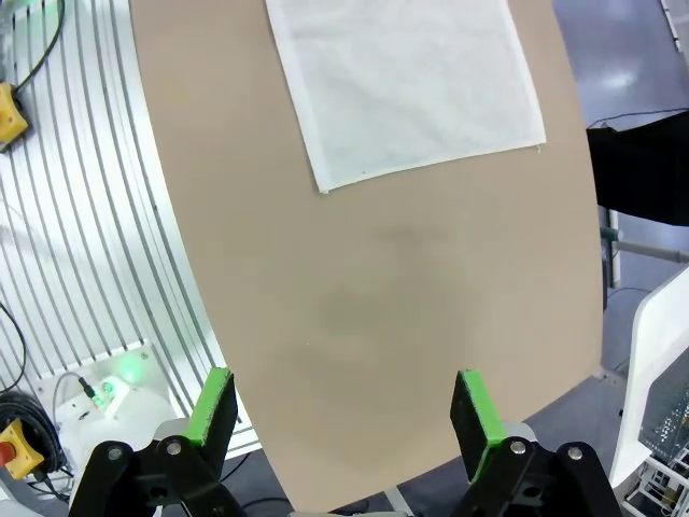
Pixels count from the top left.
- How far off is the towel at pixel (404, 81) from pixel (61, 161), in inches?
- roughly 18.8 inches
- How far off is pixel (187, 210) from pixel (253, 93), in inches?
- roughly 5.6 inches
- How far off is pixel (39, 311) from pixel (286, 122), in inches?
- roughly 18.3 inches
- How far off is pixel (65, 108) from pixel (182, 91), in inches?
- roughly 9.7 inches
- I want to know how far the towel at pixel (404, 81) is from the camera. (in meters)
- Around 0.416 meters.
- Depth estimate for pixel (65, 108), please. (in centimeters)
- The depth is 42.3 centimeters.
